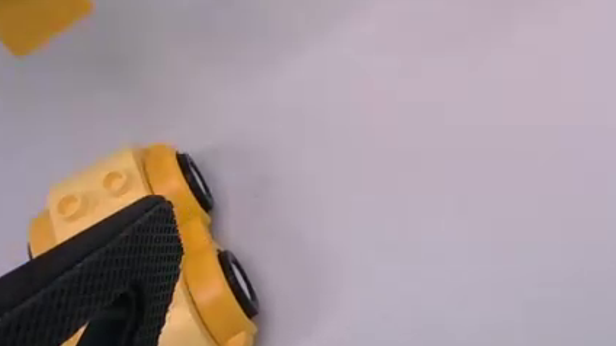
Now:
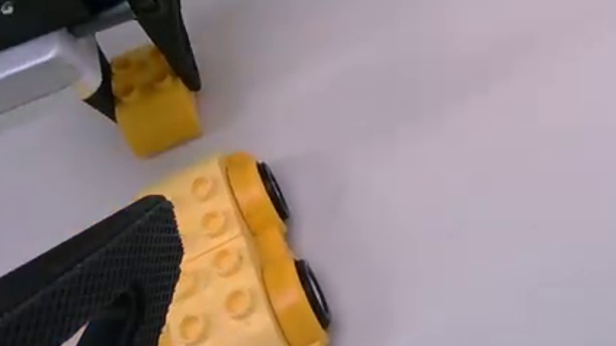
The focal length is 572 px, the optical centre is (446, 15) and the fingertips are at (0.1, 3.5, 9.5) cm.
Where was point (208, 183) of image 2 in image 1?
[122, 178]
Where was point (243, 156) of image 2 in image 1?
[161, 148]
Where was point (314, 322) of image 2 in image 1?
[240, 313]
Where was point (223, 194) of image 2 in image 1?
[138, 187]
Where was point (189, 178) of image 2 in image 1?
[101, 172]
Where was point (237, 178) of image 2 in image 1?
[155, 170]
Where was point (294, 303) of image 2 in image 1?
[217, 295]
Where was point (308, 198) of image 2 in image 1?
[233, 186]
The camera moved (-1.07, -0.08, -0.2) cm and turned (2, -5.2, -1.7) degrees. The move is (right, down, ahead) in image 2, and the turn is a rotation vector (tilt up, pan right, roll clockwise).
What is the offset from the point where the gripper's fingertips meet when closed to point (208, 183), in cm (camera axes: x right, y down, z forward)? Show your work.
Same point in image 1: (122, 178)
Lens distortion: small, but the point shifts too little to triangulate reliably
Depth by eye ≈ 21.9 cm
Right of the camera = (x - centre x) * depth / focal length = (208 - 446) * 21.9 / 572 = -9.1 cm
Down from the camera = (y - centre y) * depth / focal length = (183 - 15) * 21.9 / 572 = 6.4 cm
From the fingertips = (right, down, depth) - fingertips = (-9.1, 6.4, 21.9) - (0.1, 3.5, 9.5) = (-9.2, 2.9, 12.4) cm
Between the fingers? no
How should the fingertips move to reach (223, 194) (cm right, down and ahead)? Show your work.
Same point in image 1: (138, 187)
Lens distortion: small
With the camera's turn undone = (138, 187) rotated by (-2, 5.2, 1.7) degrees = (194, 193)
Parallax in x = 194 - 223 = -29 px
Pixels from centre = 194 - 446 = -252 px
Depth = (focal length * move right - pixels from centre * move ahead) / parallax = (572 * (-1.07) - (-252) * (-0.2)) / (-29) = (-612.04 - 50.4) / (-29) = -662.44 / (-29) = 22.8 cm
Right of the camera = (x - centre x) * depth / focal length = (223 - 446) * 22.8 / 572 = -8.9 cm
Down from the camera = (y - centre y) * depth / focal length = (194 - 15) * 22.8 / 572 = 7.1 cm
From the fingertips = (right, down, depth) - fingertips = (-8.9, 7.1, 22.8) - (0.1, 3.5, 9.5) = (-9.0, 3.6, 13.3) cm
Between the fingers? no
